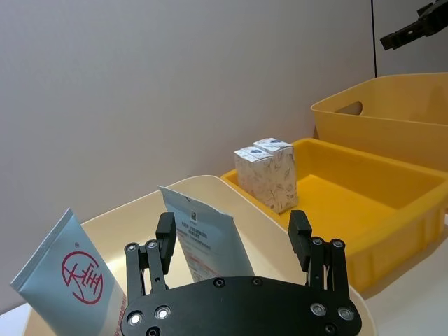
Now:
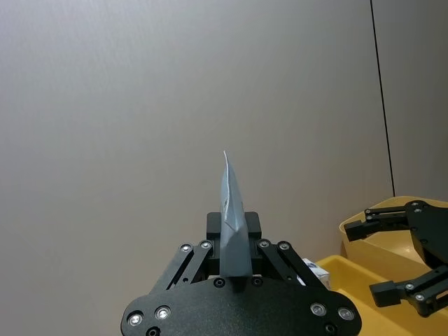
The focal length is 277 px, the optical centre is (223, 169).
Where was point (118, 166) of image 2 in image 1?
[28, 15]
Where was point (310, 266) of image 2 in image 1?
[274, 142]
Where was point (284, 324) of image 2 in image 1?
on the gripper
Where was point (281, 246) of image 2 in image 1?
on the gripper
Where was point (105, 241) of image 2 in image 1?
[29, 112]
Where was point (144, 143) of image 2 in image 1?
out of view
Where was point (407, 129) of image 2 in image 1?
out of view
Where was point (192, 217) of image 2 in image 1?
[135, 87]
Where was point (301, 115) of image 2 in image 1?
out of view
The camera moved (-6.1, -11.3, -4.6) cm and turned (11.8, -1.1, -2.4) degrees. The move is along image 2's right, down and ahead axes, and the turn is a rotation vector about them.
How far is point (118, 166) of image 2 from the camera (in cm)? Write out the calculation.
In image 1: (28, 15)
Lens distortion: small
Without the rotation = (28, 15) rotated by (-11.8, 1.1, 2.4) degrees = (57, 77)
Parallax in y = 77 - 166 = -89 px
Pixels from centre = 77 - 169 = -92 px
Depth = (focal length × move down - pixels from centre × move ahead) / parallax = (277 × (-11.3) - (-92) × (-4.6)) / (-89) = (-3130.1 - 423.2) / (-89) = -3553.3 / (-89) = 39.9 cm
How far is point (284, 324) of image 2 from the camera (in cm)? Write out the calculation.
In image 1: it moves with the camera, so can't triangulate
Estimated depth ≈ 9.9 cm
